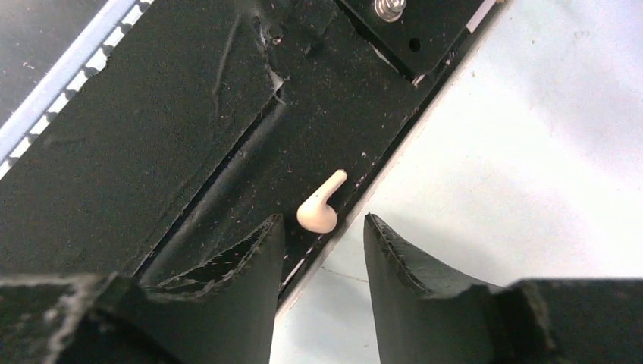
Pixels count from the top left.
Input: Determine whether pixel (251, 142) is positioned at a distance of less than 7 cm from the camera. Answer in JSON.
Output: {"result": false}
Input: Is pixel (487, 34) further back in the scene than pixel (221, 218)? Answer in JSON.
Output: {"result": true}
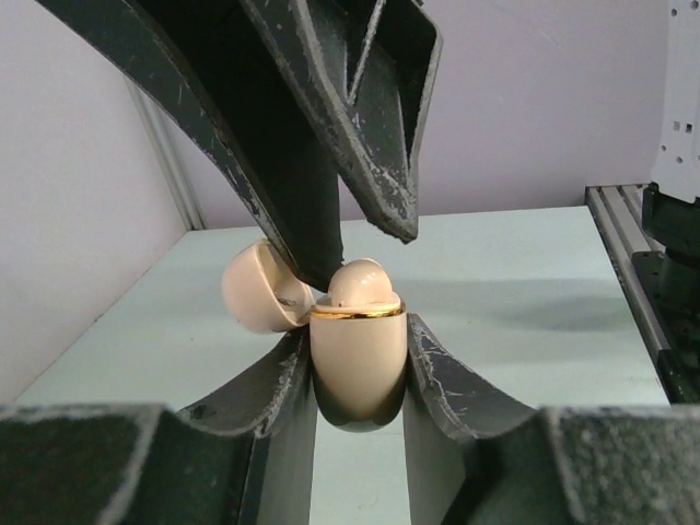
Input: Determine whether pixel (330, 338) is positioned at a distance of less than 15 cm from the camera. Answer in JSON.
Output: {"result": true}
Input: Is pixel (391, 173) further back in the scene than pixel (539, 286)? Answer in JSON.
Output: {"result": false}
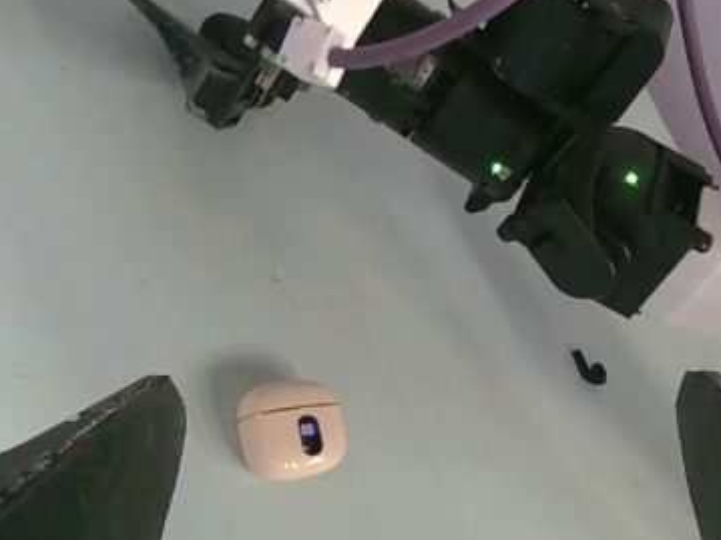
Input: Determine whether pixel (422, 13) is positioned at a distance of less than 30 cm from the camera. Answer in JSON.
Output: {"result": false}
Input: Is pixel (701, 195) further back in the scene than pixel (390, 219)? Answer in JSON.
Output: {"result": false}
